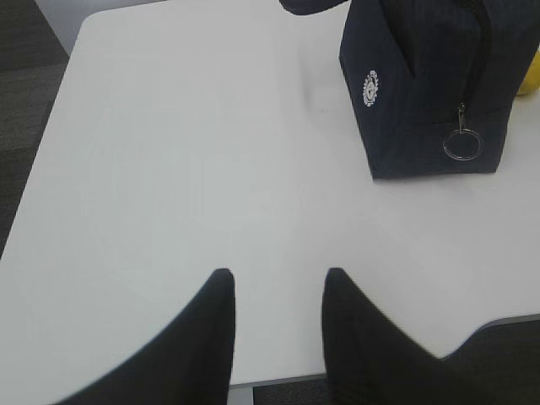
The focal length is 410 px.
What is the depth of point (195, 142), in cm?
40.9
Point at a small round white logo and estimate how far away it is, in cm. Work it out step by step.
Location: (370, 89)
Edge pixels: (370, 71), (370, 106)
Size in pixels = 106 - 71 = 35 px
Physical size ≈ 2.9 cm
Distance from the camera = focal length · physical size / size in pixels = 410 · 2.9 / 35 = 34.0 cm
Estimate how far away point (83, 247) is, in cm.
34.2
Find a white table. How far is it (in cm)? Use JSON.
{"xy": [186, 152], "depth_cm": 40.1}
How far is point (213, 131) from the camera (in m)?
0.416
